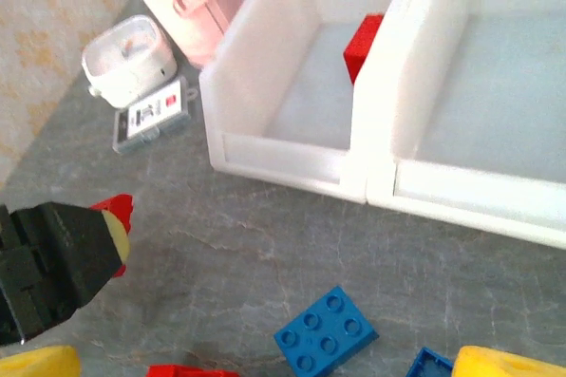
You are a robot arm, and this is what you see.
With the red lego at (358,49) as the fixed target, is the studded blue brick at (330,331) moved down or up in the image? up
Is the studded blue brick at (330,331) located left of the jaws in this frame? No
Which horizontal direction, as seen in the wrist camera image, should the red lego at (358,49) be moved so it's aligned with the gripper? left
